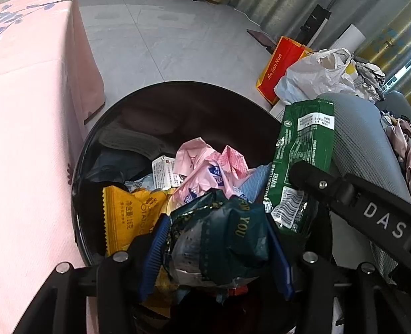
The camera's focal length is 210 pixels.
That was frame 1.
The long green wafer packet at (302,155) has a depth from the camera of 0.148 m.
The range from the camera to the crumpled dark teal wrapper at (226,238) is 0.094 m.
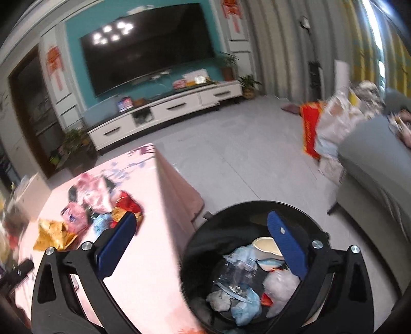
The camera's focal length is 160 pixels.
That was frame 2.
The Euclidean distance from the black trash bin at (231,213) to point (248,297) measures 0.175 m.
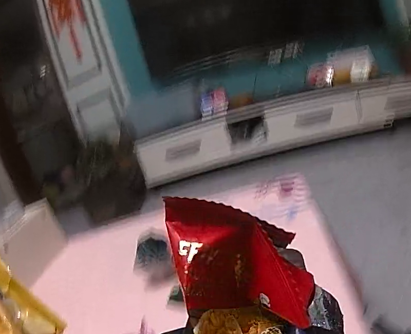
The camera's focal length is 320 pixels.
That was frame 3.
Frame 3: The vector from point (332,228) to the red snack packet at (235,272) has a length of 1.132 m.
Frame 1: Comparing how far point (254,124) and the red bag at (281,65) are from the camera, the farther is the red bag at (281,65).
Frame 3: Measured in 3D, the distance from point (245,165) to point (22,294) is 1.893 m.
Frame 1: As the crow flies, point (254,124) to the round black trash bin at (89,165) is 0.165 m.
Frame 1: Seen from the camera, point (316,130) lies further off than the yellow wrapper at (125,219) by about 0.020 m.
